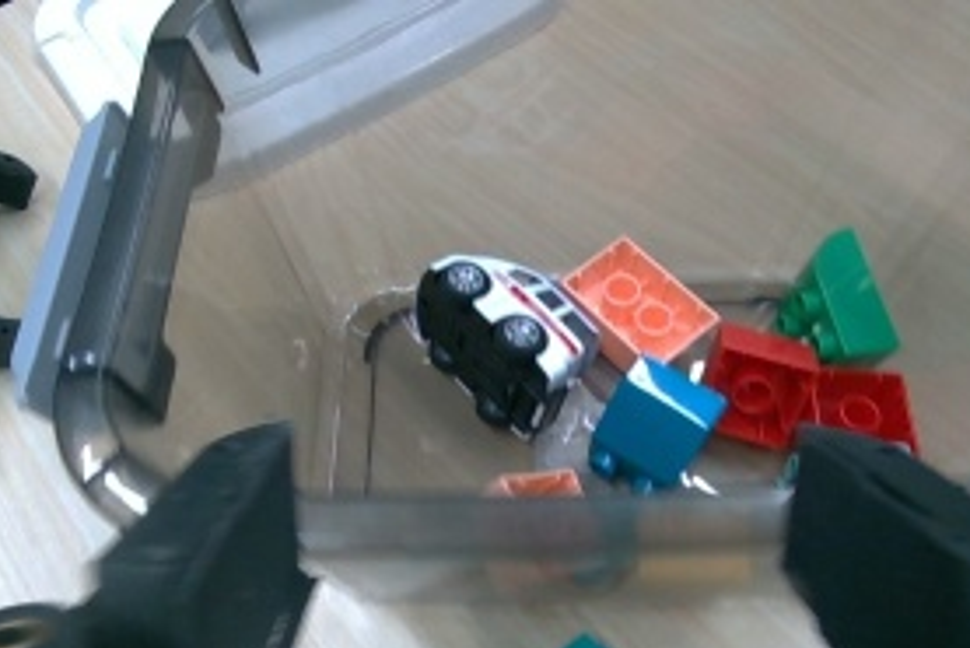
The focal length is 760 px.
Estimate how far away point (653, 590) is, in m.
0.248
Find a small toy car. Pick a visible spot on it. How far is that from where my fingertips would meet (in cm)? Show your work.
Where the fingertips would meet: at (535, 464), depth ≈ 11.2 cm
Small toy car: at (509, 338), depth ≈ 23.9 cm
Forward = object depth − fingertip depth = 23.9 − 11.2 = 12.7 cm
Right of the fingertips ≈ 0.2 cm
Down from the fingertips ≈ -3.2 cm
Distance = √(forward² + right² + down²) = √(12.7² + 0.2² + (-3.2)²) = 13.1 cm
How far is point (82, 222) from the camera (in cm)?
17.9
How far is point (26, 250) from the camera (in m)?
0.330
